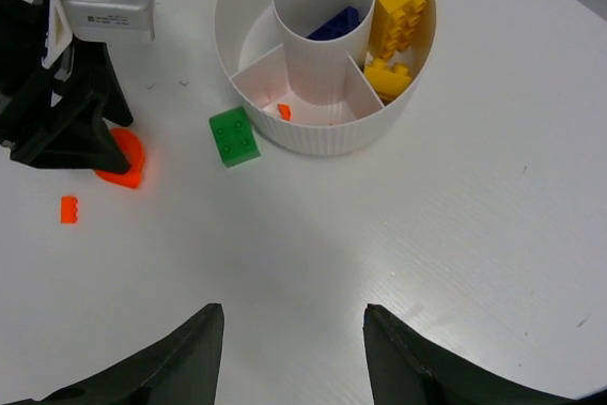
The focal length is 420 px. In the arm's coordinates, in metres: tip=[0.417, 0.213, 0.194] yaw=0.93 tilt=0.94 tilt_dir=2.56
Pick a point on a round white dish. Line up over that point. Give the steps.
Round white dish: pixel (327, 142)
Going straight down, the gripper lands at: (315, 298)
Gap right in the picture ≈ 0.013 m
Gap up in the picture ≈ 0.113 m
Picture right, in the arm's axes = (cos(yaw), sin(yaw)) = (cos(0.93), sin(0.93)) = (0.598, 0.802)
Picture up, in the arm's axes = (-sin(yaw), cos(yaw)) = (-0.802, 0.598)
Move = gap right · picture right + gap up · picture up = 0.013 · (0.598, 0.802) + 0.113 · (-0.802, 0.598) = (-0.083, 0.078) m
Goal = tip + move = (0.417, 0.213) + (-0.083, 0.078) = (0.334, 0.291) m
Length of the move = √((-0.083)² + 0.078²) = 0.114 m
Lined up to begin with (within 0.02 m)? 0.114 ≥ 0.02, so no
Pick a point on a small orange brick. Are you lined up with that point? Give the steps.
Small orange brick: pixel (69, 209)
Going straight down, the gripper lands at: (315, 298)
Gap right in the picture ≈ -0.216 m
Gap up in the picture ≈ 0.079 m
Picture right, in the arm's axes = (cos(yaw), sin(yaw)) = (cos(0.93), sin(0.93)) = (0.598, 0.802)
Picture up, in the arm's axes = (-sin(yaw), cos(yaw)) = (-0.802, 0.598)
Move = gap right · picture right + gap up · picture up = -0.216 · (0.598, 0.802) + 0.079 · (-0.802, 0.598) = (-0.193, -0.126) m
Goal = tip + move = (0.417, 0.213) + (-0.193, -0.126) = (0.224, 0.087) m
Length of the move = √((-0.193)² + (-0.126)²) = 0.230 m
Lined up (within 0.02 m)? 0.230 ≥ 0.02, so no
